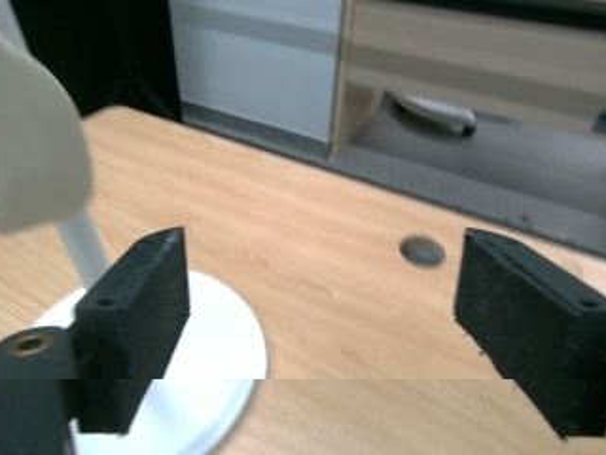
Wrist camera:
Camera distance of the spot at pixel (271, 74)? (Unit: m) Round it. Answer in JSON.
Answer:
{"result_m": 1.6}
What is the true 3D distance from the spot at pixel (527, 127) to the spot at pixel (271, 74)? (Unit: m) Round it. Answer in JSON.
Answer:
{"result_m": 1.3}
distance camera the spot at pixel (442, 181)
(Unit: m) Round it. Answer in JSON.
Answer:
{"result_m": 1.6}
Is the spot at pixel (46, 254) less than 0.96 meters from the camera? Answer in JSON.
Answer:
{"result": true}
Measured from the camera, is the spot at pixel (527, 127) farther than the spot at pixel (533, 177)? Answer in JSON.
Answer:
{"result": true}
